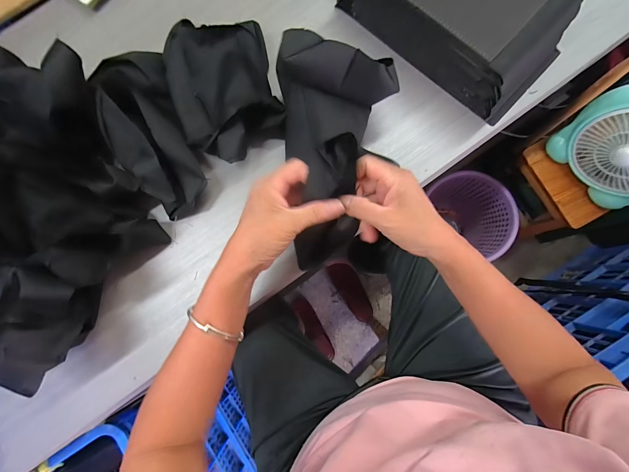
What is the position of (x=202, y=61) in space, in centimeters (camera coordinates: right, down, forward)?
(-14.9, -23.1, 38.3)

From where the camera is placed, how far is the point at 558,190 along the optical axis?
27.27 inches

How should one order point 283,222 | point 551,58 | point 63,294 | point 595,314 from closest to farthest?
point 283,222 < point 63,294 < point 551,58 < point 595,314

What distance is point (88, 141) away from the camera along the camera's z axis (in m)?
0.364

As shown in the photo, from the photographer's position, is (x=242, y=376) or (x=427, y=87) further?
(x=242, y=376)

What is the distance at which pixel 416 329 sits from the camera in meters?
0.480

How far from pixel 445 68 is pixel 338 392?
1.708 feet

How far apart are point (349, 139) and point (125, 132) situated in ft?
0.939

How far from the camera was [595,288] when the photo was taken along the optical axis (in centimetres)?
75.1

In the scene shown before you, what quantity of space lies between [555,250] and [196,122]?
1.281 meters

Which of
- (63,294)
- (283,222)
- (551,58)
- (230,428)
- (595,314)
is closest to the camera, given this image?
(283,222)

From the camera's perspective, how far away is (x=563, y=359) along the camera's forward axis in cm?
29.1

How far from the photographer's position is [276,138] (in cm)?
42.4

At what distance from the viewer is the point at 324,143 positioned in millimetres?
297

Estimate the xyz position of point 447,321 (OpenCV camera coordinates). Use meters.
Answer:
(0.209, 0.134, 0.454)

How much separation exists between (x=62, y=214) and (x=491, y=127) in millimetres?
567

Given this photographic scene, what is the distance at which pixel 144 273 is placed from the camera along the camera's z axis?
0.406 metres

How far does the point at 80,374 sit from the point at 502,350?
0.537 m

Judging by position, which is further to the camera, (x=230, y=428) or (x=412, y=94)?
(x=230, y=428)

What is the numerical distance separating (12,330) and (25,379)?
2.36 inches

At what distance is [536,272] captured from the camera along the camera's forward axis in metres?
1.027

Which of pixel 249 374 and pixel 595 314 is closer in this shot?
pixel 249 374

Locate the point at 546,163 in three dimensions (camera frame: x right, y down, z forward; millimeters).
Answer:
(557, -174, 695)
